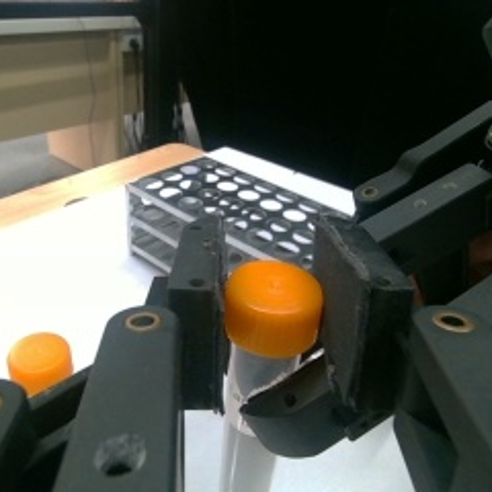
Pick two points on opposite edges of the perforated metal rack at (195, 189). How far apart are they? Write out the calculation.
True size ≈ 17.6 cm
Edge pixels: (130, 216), (335, 210)
Size in pixels = √((335 - 130)² + (216 - 210)²) = 205 px
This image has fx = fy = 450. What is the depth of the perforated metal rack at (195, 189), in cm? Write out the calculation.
Distance = focal length · true size / size in pixels = 450 · 17.6 / 205 = 38.6 cm
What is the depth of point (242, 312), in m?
0.088
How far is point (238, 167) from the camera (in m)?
0.631
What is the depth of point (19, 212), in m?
0.507
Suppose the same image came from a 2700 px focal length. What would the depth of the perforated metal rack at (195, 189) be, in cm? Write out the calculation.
Distance = focal length · true size / size in pixels = 2700 · 17.6 / 205 = 231.8 cm
